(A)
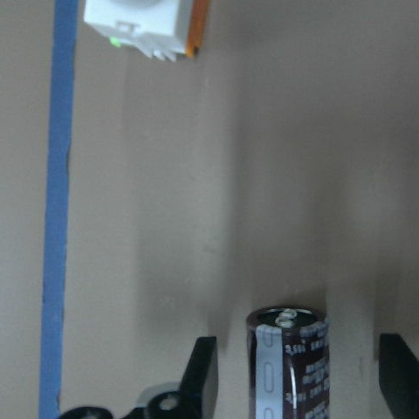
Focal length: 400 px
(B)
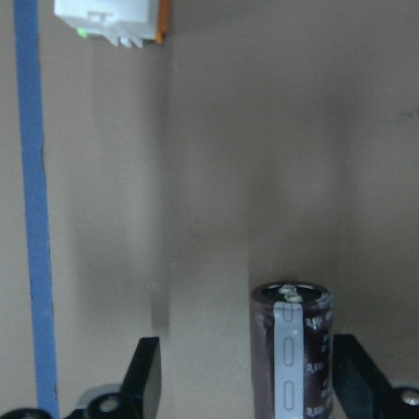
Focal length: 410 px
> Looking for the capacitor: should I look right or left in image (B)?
Right
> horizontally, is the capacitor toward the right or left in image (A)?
Right
